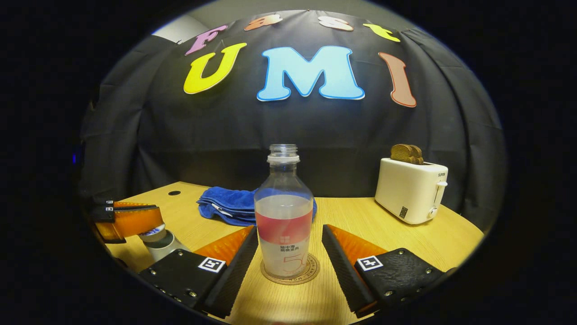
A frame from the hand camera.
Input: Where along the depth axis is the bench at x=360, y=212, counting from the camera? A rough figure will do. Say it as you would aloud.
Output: Thirty-five centimetres
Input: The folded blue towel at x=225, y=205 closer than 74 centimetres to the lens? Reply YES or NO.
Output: YES
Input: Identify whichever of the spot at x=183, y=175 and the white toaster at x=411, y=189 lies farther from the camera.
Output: The spot at x=183, y=175
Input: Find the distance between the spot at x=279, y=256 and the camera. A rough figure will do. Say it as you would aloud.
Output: Thirteen centimetres
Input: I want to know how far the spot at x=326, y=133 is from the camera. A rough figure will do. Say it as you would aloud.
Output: Forty-three centimetres
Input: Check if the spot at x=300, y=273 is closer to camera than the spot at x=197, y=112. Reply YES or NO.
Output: YES
